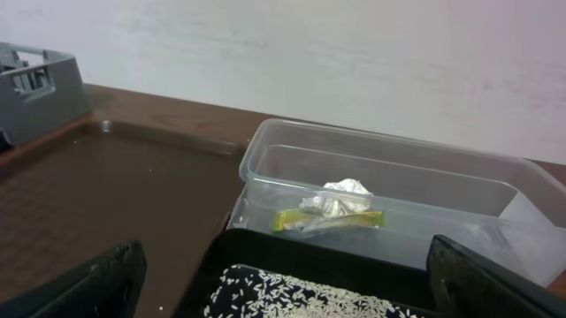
| the black bin @ (248,252) z distance from camera | 267 millimeters |
| the brown tray @ (97,194) forward offset from the gripper tips along the tool axis | 224 millimeters |
| the brown tray @ (97,194) horizontal offset from tool tip | Left by 224 millimeters |
| lateral correction for the black bin @ (248,252) | Left |
